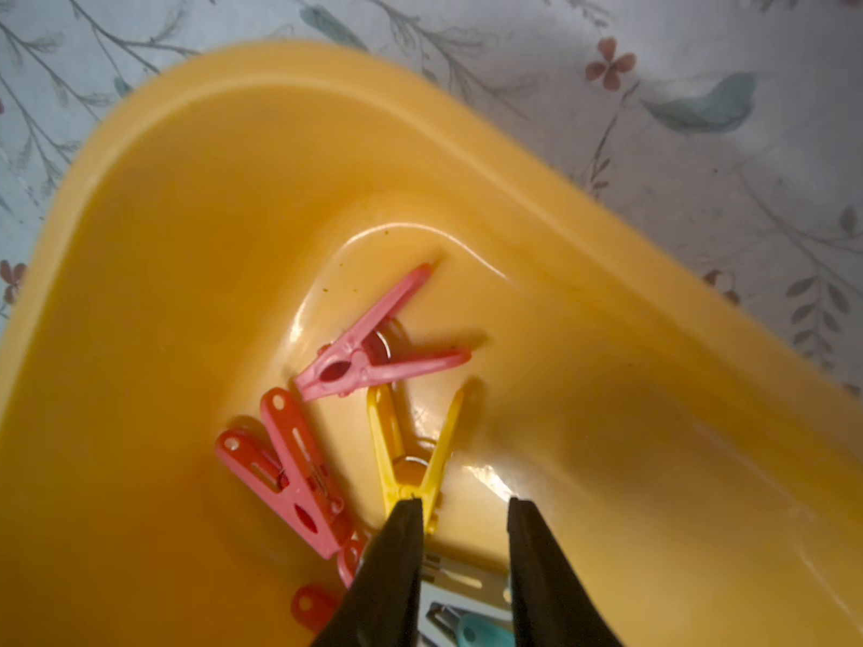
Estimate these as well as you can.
In this camera frame, the fingers aim at the pink clothespin at pixel x=373, y=363 once they move up.
For the fingers to line up with the pink clothespin at pixel x=373, y=363, the hand should shift 0.03 m left.
The lateral correction needed for the red clothespin at pixel x=287, y=475 is to the left.
Looking through the camera, the yellow clothespin at pixel x=439, y=462 is about 0.11 m away.
The remaining forward travel before the fingers are even with the pink clothespin at pixel x=373, y=363 is 0.03 m.
